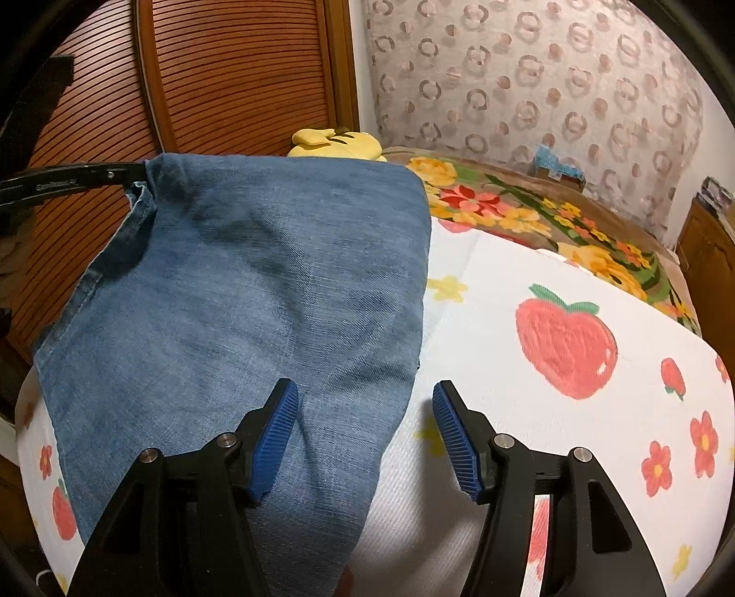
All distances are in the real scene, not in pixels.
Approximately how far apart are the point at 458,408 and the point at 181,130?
829 mm

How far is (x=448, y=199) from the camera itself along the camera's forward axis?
2.702ft

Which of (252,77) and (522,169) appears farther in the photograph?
(522,169)

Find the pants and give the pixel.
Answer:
(257,284)

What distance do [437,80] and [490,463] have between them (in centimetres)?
186.6

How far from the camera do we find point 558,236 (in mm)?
697

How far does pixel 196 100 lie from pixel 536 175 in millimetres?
1482

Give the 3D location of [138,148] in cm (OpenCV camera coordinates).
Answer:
(-54.7, -40.5, 45.9)

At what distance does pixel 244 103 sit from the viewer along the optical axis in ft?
2.073

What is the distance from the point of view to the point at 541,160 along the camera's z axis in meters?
1.194

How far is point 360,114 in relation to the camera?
1659 millimetres

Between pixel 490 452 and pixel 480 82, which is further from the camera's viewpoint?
pixel 480 82

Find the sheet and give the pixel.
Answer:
[506, 284]

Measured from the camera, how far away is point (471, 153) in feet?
4.765

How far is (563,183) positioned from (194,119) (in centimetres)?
157.8

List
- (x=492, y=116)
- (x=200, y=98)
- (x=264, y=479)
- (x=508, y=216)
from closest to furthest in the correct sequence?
(x=264, y=479) → (x=200, y=98) → (x=508, y=216) → (x=492, y=116)

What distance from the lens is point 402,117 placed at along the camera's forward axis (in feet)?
5.044

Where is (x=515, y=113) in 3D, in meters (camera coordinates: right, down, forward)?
(0.813, -1.091, 1.138)

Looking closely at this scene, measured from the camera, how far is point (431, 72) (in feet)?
4.010
